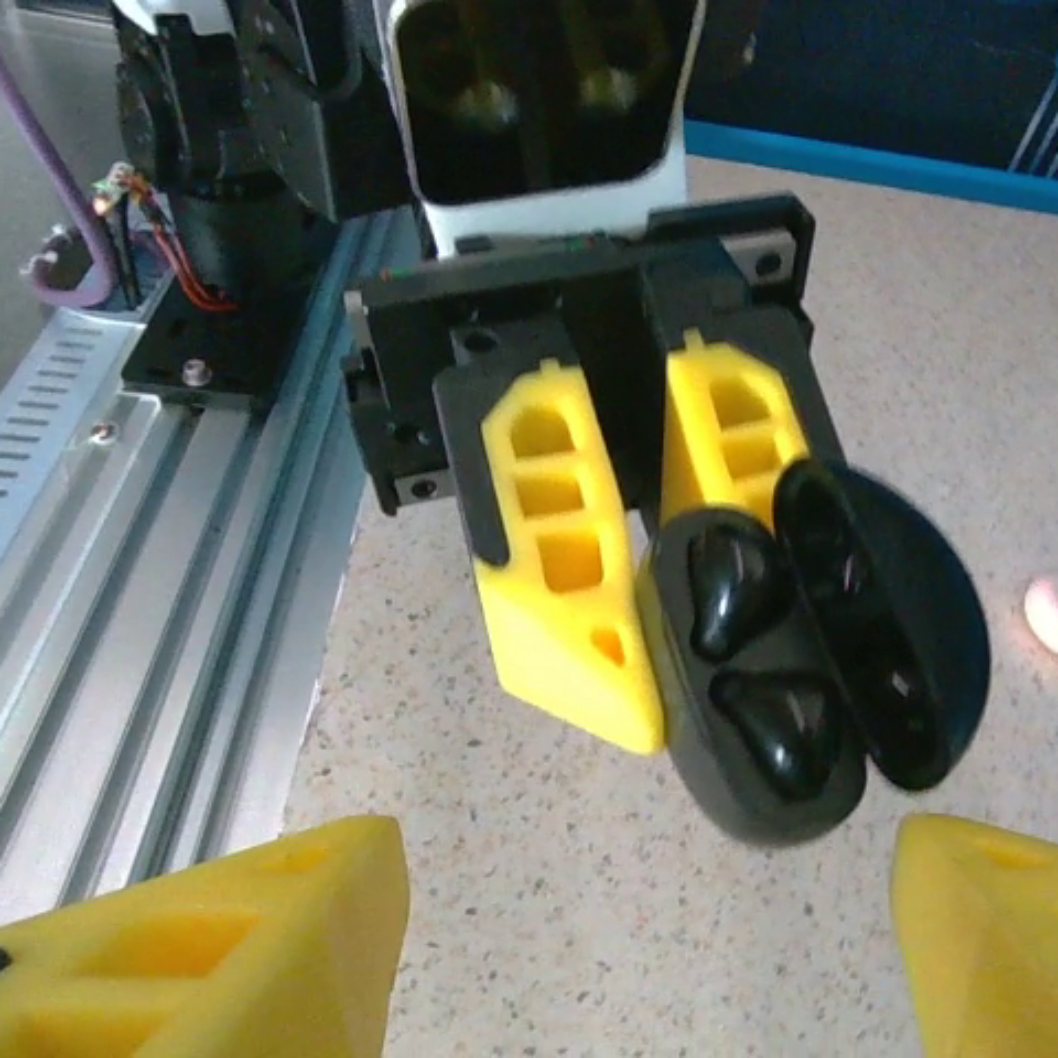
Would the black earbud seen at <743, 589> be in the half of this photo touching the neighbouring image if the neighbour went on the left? No
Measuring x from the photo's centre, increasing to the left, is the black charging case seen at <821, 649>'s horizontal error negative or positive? Negative
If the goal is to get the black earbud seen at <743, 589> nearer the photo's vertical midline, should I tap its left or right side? Right
